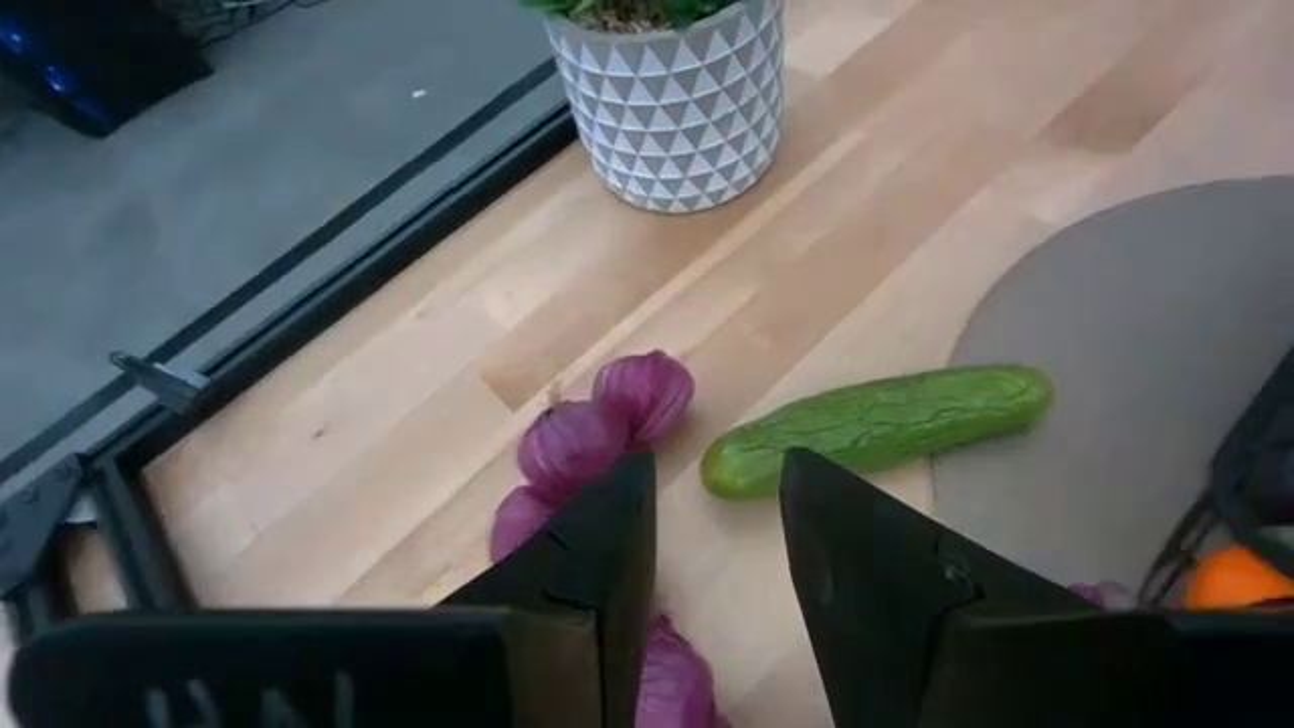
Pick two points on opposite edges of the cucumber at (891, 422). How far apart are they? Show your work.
Real span ≈ 16.7 cm
Endpoints: (703, 464), (1050, 387)
Span in pixels = √((1050 − 703)² + (464 − 387)²) = 355 px
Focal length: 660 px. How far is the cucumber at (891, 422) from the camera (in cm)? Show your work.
Depth = focal length × real span / span in pixels = 660 × 16.7 / 355 = 31.0 cm
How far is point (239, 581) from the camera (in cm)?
34.9
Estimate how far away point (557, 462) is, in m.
0.292
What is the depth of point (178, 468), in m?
0.388
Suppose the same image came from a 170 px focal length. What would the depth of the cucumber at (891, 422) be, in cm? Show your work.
Depth = focal length × real span / span in pixels = 170 × 16.7 / 355 = 8.0 cm
